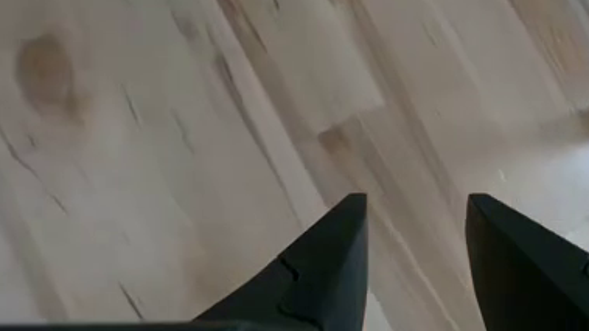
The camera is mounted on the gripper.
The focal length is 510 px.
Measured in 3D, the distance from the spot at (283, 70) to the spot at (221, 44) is 0.026 metres.
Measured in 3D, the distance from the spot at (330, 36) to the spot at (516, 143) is 0.095 metres.
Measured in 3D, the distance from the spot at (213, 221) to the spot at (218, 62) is 0.060 metres.
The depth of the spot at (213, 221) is 0.184 metres.
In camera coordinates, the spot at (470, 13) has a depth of 0.225 metres.
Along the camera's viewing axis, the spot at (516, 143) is 0.213 metres out.
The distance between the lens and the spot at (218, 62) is 0.197 metres.
